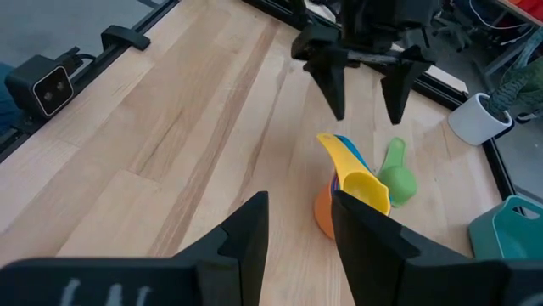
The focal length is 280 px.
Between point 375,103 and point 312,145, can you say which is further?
point 375,103

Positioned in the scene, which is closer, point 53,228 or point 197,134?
point 53,228

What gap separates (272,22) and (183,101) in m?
0.308

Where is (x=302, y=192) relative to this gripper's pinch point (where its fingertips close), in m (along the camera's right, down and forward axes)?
(0.029, 0.032, 0.254)

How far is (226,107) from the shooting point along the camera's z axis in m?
0.395

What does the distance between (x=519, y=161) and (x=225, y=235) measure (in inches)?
128.60

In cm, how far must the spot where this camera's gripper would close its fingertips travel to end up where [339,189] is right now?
21.6

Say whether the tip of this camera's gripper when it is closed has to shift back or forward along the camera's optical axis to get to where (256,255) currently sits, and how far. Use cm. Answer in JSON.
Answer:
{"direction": "back", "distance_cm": 3.2}

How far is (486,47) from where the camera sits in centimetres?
334.3

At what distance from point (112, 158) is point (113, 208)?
0.058 m

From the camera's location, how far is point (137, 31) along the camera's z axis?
15.78 inches

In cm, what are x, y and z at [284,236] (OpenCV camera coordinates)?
(1.4, 9.5, 31.9)

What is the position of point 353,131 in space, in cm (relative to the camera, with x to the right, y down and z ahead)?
(13.9, -3.9, 47.2)

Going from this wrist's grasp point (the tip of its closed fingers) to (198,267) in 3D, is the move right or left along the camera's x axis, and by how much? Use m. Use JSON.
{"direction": "left", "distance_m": 0.020}

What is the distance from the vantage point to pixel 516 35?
2.794 meters

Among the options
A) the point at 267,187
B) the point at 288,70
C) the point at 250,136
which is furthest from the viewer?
the point at 288,70

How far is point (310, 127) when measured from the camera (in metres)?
0.438

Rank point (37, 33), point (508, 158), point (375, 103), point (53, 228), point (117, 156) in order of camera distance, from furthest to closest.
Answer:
point (508, 158) → point (37, 33) → point (375, 103) → point (117, 156) → point (53, 228)

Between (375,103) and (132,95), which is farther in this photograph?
(375,103)

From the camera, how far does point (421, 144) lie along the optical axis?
1.734 feet

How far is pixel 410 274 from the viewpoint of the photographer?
2.16 inches

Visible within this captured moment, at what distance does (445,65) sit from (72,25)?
10.691 feet

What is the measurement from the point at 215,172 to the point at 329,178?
0.535ft

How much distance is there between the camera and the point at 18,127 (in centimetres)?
27.4

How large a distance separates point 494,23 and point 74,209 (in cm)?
403.8

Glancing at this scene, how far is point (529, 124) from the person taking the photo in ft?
9.746

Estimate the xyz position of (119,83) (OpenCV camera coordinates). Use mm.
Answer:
(-196, -90, 350)
